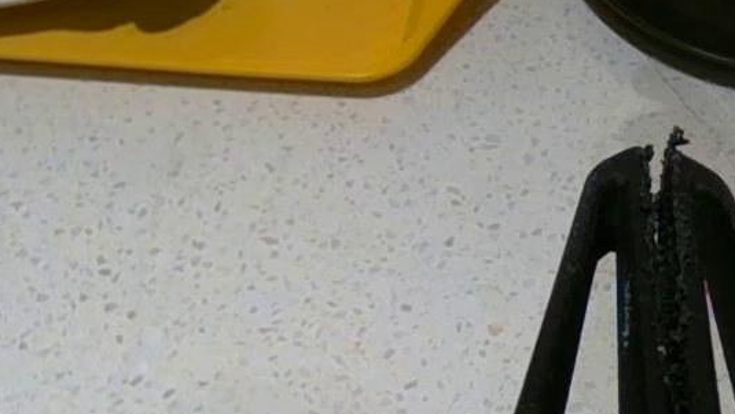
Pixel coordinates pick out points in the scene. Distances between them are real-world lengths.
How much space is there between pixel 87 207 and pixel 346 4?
0.135 meters

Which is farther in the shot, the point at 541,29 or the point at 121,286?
the point at 541,29

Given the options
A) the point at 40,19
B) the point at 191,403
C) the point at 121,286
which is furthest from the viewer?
the point at 40,19

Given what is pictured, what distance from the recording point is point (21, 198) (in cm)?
35.5

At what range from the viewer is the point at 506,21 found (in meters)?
0.382

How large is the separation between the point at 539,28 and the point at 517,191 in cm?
8.9

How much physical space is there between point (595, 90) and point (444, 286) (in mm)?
110

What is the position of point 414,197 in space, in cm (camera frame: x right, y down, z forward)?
(1.8, -0.4, 33.3)

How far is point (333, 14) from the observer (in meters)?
0.393

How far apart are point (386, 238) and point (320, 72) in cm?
7.8

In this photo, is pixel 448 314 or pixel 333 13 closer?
pixel 448 314

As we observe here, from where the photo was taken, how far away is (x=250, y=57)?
1.259 ft

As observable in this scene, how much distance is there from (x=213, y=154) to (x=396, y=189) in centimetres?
7.2

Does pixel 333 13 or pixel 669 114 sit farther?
pixel 333 13

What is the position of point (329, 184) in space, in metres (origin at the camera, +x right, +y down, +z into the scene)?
(-0.012, -0.008, 0.341)

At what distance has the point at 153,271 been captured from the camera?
328mm

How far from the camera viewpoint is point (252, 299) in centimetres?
31.6

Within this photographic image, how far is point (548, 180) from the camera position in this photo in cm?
33.0

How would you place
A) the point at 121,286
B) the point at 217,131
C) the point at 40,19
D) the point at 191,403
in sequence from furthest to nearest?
the point at 40,19
the point at 217,131
the point at 121,286
the point at 191,403

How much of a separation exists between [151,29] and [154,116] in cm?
4.7

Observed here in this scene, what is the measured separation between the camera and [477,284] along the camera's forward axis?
308 mm

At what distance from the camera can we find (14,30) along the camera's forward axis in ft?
1.330

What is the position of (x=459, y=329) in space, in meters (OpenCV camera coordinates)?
(0.032, 0.041, 0.299)
